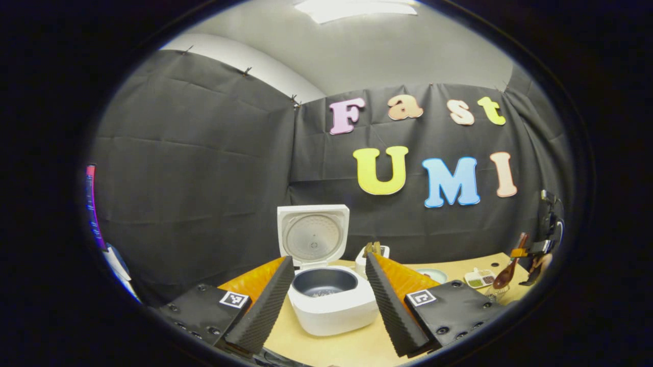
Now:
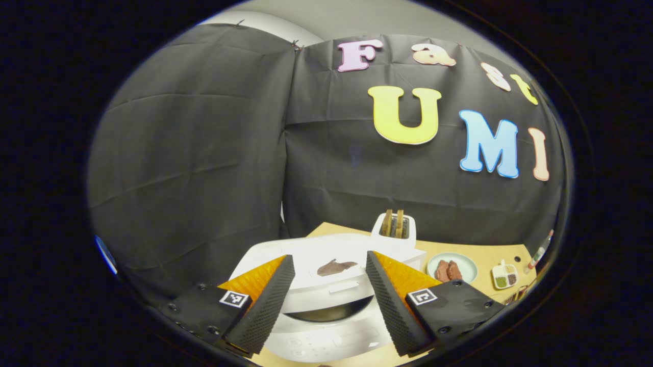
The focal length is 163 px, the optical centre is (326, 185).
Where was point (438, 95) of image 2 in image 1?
[406, 150]
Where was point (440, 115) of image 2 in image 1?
[407, 168]
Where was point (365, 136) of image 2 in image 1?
[352, 191]
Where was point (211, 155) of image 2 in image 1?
[235, 204]
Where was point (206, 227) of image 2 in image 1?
[228, 259]
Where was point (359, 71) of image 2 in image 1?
[346, 134]
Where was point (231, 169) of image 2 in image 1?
[249, 215]
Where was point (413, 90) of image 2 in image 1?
[386, 150]
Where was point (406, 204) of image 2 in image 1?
[386, 238]
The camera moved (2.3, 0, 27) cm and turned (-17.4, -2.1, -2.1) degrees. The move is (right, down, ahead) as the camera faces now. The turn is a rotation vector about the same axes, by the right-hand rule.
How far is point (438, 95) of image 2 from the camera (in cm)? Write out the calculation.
Match in image 1: (406, 150)
Lens distortion: too large to triangulate
Depth by eye ≈ 50.1 cm
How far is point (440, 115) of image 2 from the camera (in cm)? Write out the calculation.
Match in image 1: (407, 168)
Lens distortion: too large to triangulate
Depth by eye ≈ 53.1 cm
